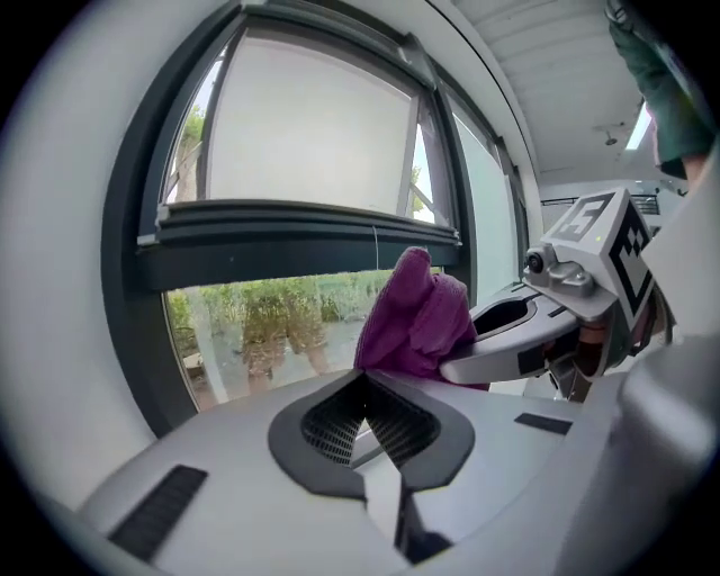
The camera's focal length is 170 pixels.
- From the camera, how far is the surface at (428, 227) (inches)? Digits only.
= 18.0
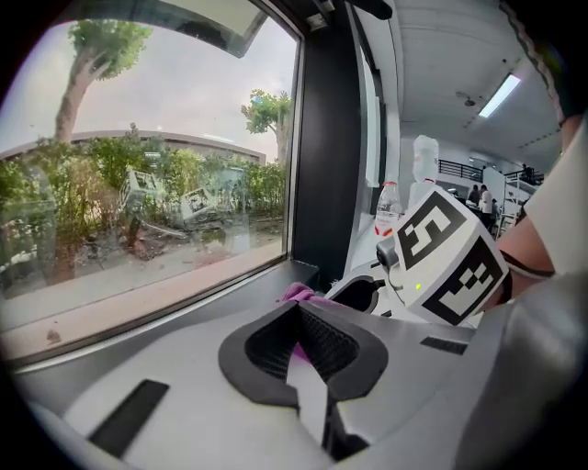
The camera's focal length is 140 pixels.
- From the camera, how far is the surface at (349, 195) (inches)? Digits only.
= 8.3
